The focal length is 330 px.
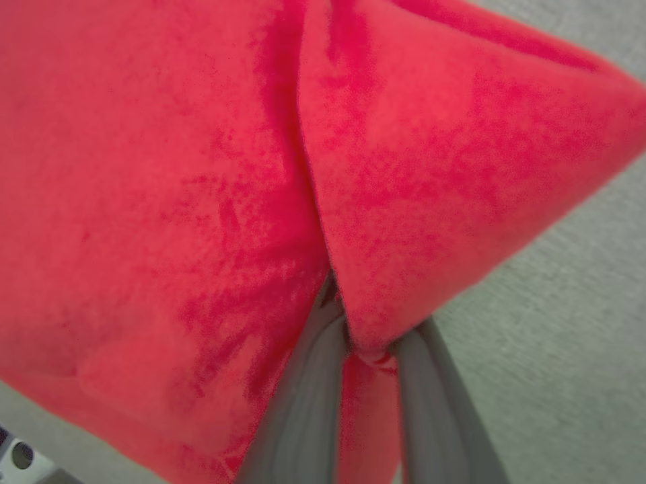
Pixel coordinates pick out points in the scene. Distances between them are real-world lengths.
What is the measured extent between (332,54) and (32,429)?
0.567 ft

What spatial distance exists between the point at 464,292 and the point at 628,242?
0.186 ft

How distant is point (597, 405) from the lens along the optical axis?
3.76 inches

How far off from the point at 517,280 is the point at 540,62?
6.8 centimetres

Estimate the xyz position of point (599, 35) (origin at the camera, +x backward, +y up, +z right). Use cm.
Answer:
(-9.6, 6.9, 9.2)

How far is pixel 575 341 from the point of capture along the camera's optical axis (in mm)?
96

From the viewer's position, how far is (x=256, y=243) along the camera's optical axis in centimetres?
10.5

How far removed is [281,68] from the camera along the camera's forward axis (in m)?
0.105

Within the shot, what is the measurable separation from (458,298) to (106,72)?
136 millimetres

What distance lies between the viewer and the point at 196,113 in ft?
0.364

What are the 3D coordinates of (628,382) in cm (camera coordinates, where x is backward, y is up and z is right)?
(-9.4, -4.7, 9.9)

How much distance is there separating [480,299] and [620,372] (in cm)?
5.4

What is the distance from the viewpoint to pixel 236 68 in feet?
0.350

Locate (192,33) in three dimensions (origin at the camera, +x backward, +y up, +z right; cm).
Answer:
(-10.8, 6.7, -4.1)

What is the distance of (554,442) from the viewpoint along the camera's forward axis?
0.098m

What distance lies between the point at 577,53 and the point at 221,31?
114 millimetres

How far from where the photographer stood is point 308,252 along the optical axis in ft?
0.339

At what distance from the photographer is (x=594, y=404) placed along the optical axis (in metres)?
0.096
